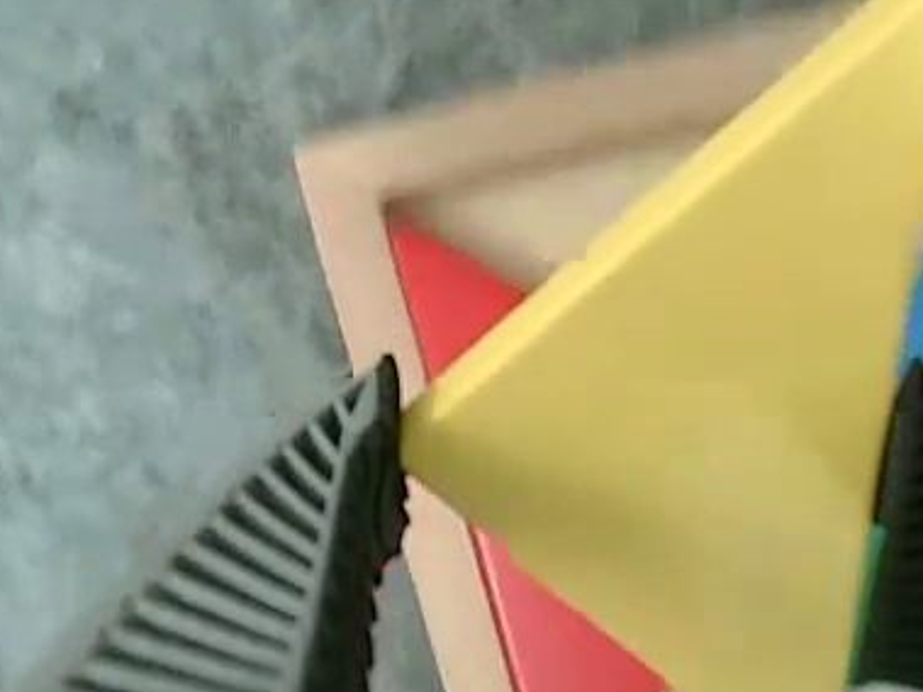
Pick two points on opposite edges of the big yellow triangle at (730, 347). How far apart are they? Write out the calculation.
True size ≈ 3.7 cm
Edge pixels: (516, 309), (895, 377)
Apparent size = √((895 - 516)² + (377 - 309)²) = 385 px
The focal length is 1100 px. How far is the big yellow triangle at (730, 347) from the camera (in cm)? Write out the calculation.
Distance = focal length · true size / apparent size = 1100 · 3.7 / 385 = 10.6 cm
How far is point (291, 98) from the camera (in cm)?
15.8
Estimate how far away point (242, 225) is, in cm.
16.0
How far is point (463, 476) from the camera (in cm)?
11.1
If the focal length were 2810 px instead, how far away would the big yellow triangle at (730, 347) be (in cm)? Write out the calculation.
Distance = focal length · true size / apparent size = 2810 · 3.7 / 385 = 27.0 cm
